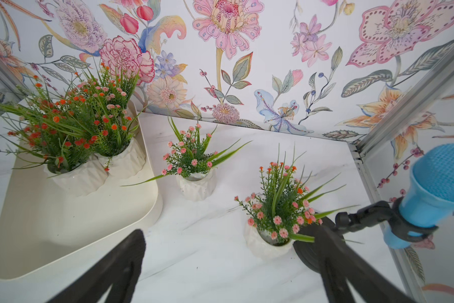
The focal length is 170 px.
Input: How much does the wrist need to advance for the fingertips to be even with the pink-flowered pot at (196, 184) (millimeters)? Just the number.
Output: 215
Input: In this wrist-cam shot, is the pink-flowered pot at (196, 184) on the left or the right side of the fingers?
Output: left
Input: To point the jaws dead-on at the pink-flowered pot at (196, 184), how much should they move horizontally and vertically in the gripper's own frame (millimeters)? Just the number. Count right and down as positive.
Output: [-65, 133]
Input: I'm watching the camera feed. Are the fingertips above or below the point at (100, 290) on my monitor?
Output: above
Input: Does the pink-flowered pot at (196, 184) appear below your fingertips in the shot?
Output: no
